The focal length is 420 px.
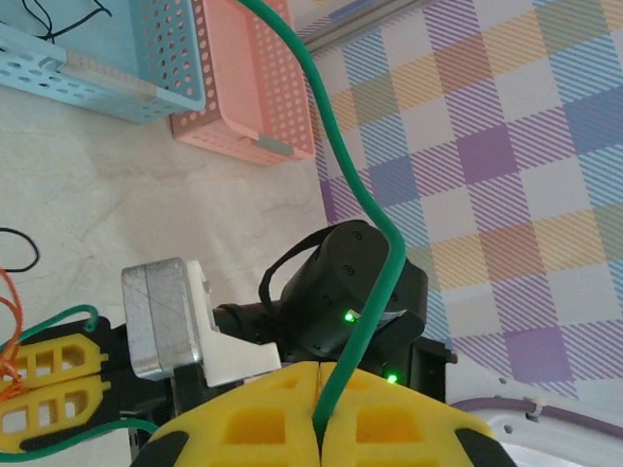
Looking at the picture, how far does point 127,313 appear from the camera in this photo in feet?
0.501

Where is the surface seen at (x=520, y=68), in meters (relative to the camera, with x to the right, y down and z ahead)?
(0.360, -0.284, 0.701)

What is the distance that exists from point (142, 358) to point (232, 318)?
9.7cm

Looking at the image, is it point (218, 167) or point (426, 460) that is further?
point (218, 167)

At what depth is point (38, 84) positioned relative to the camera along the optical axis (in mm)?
333

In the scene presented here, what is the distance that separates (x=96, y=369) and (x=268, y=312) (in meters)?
0.096

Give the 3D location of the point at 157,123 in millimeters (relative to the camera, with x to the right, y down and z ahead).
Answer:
(-174, -124, 468)

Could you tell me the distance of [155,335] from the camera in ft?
0.494

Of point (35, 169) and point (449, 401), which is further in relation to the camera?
point (35, 169)

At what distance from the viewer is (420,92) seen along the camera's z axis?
78.7 centimetres

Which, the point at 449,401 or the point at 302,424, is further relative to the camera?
the point at 449,401

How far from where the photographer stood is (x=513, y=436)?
0.267 metres

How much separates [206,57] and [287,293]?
32.8cm

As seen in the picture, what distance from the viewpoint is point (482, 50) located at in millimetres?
732

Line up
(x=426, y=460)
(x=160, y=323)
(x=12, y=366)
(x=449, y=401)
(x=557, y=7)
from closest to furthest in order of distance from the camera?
(x=426, y=460), (x=160, y=323), (x=12, y=366), (x=449, y=401), (x=557, y=7)

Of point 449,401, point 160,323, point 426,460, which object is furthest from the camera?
point 449,401

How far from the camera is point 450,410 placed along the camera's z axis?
2.71 inches

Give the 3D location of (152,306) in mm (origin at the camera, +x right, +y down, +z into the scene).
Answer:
(-59, 27, 154)

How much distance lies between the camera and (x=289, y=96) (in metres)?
0.638

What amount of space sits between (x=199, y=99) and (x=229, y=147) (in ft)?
0.394

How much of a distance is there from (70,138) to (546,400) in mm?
439

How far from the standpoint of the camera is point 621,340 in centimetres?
62.9

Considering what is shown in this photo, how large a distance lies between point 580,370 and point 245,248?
561 mm
